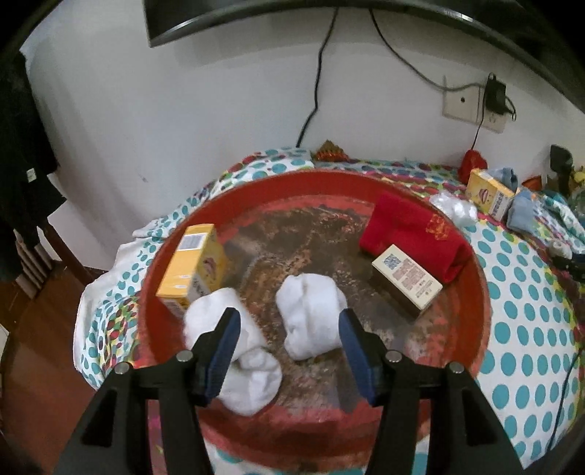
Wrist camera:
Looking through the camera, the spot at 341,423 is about 11.9 cm away.
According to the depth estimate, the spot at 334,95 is 32.8 cm from the camera.
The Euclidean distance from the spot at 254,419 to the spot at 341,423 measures 6.2 cm.
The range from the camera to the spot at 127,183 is 54.3 cm.
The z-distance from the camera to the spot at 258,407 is 11.8 cm.
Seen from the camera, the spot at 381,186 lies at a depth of 26.6 cm.
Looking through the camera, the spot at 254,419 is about 12.7 cm away.
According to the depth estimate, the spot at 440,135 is 32.6 cm from the camera.
